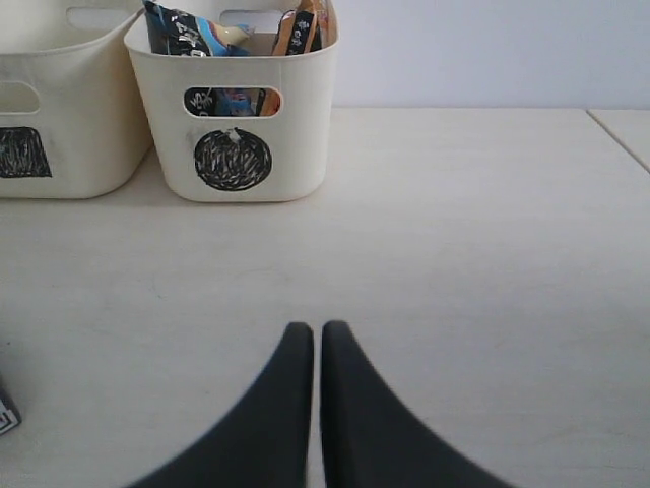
additional distance the point at (19, 255) beyond the point at (201, 471): 13.8 inches
additional distance the point at (646, 266) beyond the point at (183, 426): 4.7 inches
additional distance the point at (482, 176) beyond the point at (644, 348): 7.2 inches
distance the point at (19, 255) to the point at (482, 176): 17.1 inches
